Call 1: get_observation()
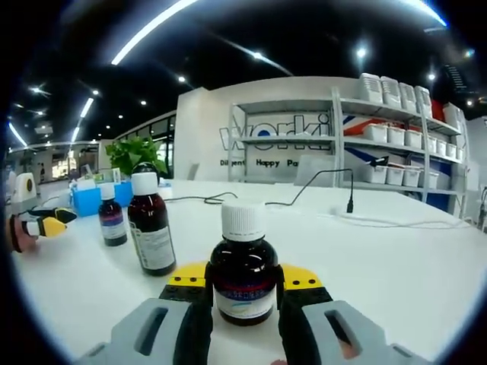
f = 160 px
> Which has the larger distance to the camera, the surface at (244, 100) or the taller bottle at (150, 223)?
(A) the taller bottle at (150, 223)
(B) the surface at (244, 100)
(B)
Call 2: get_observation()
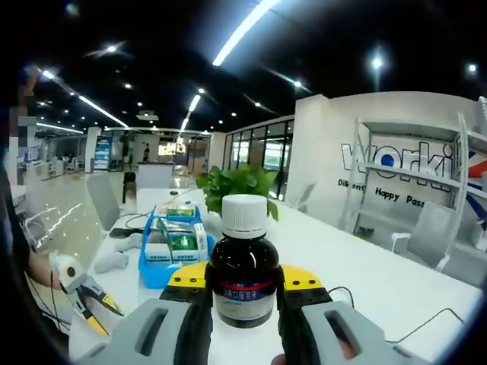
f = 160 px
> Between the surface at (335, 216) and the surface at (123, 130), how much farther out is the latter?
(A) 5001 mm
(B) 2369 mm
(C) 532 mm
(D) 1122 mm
(B)
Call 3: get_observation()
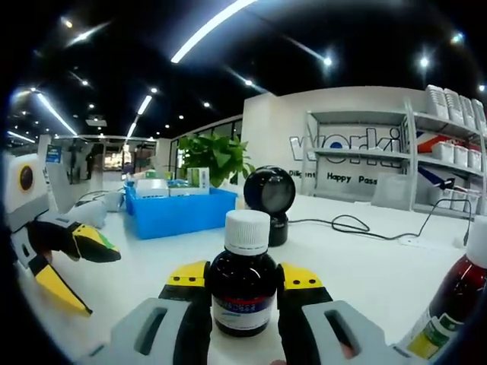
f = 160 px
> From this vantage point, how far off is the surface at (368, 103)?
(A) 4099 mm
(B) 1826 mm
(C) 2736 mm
(B)
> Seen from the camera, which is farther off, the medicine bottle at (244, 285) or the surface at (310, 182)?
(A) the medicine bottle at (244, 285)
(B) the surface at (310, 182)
(B)
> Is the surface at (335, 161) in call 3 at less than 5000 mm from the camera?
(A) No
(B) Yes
(B)
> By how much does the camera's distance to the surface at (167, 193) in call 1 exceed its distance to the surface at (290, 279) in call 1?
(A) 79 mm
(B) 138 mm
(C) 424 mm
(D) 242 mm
(C)
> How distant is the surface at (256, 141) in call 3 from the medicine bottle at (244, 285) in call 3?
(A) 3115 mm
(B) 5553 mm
(A)
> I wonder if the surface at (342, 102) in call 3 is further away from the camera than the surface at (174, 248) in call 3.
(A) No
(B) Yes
(B)
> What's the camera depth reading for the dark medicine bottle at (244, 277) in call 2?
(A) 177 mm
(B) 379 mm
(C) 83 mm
(C)
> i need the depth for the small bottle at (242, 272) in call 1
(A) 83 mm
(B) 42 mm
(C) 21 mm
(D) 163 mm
(A)
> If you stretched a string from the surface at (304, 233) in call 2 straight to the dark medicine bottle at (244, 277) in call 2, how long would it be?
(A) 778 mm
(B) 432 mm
(A)
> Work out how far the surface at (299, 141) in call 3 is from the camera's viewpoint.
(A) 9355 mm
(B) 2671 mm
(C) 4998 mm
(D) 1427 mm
(B)
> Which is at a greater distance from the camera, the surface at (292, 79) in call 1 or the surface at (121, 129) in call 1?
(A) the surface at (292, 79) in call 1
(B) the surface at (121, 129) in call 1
(B)
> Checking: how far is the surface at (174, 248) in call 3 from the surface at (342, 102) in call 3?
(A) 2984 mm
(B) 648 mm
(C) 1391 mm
(A)
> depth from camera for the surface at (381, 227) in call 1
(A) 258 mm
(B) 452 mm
(A)
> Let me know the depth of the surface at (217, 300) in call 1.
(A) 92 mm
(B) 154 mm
(A)
